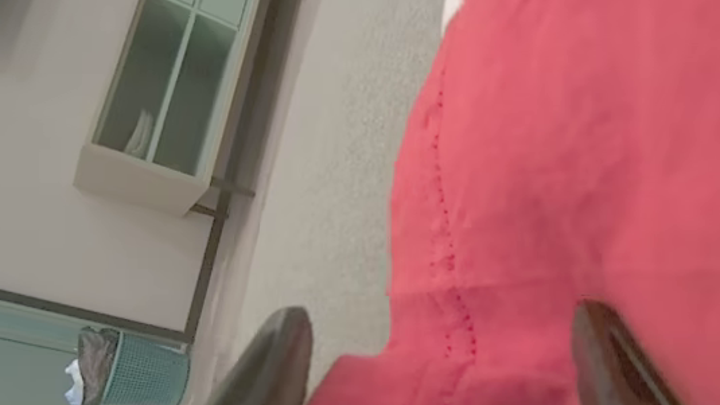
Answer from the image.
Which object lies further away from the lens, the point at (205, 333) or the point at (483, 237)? point at (205, 333)
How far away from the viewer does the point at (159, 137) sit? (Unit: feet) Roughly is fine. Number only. 7
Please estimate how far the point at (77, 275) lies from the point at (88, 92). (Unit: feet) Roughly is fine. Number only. 2
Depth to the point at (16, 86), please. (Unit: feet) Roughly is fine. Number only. 7
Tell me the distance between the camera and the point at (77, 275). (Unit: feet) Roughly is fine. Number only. 7
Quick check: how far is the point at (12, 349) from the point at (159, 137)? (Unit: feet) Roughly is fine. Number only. 3
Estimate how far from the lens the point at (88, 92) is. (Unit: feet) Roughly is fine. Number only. 8
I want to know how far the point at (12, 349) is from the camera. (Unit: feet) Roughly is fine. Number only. 7
